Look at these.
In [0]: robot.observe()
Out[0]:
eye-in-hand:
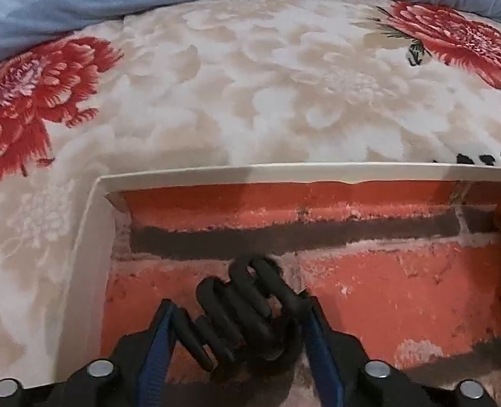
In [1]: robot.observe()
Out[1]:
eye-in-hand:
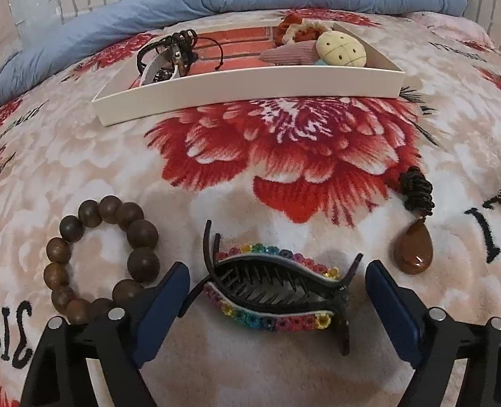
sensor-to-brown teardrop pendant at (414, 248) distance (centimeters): 11.1
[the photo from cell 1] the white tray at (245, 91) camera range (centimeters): 20.9
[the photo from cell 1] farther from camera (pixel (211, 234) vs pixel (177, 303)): pixel (211, 234)
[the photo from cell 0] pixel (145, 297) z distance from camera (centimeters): 15.2
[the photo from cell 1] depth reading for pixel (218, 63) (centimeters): 28.7
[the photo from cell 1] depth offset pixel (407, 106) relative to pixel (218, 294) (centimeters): 10.5
